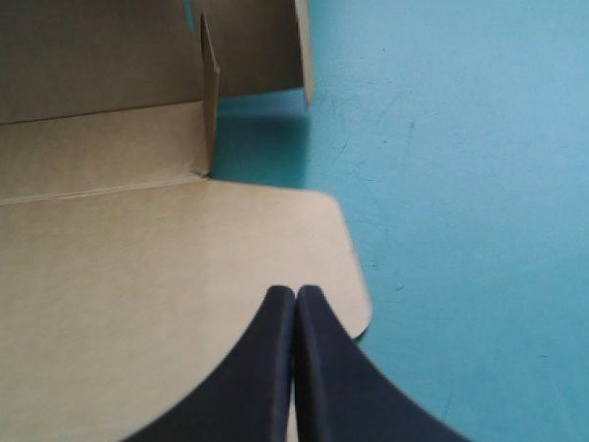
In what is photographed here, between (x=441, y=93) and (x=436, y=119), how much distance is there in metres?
0.046

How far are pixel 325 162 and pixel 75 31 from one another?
0.239m

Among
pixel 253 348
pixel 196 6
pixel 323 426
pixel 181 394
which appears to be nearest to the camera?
pixel 323 426

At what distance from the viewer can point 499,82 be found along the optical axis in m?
0.493

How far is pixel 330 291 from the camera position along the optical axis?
31.5 centimetres

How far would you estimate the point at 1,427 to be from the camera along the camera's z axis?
0.255 metres

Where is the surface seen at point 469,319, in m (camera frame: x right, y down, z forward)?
(0.109, 0.061, 0.305)

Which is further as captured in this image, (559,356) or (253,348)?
(559,356)

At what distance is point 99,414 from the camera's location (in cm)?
26.0

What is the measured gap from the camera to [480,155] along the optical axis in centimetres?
41.3

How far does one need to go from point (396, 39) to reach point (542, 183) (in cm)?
25.8

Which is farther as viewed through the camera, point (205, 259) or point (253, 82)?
point (253, 82)

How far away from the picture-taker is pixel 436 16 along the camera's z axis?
23.42 inches

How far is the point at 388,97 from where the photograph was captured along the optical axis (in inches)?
18.59

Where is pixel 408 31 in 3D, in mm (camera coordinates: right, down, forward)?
(137, -228, 567)

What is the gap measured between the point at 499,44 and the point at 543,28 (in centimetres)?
7.7

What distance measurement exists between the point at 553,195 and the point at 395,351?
19.7 centimetres

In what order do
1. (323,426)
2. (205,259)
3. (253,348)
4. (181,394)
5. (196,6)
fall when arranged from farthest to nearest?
(196,6) > (205,259) > (181,394) > (253,348) > (323,426)

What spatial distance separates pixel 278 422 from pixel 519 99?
0.487 metres

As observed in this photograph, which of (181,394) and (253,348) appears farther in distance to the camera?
(181,394)

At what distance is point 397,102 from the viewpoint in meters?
0.466

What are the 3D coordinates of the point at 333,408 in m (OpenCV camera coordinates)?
(0.006, 0.027, 0.071)

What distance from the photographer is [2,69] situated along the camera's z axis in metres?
0.404
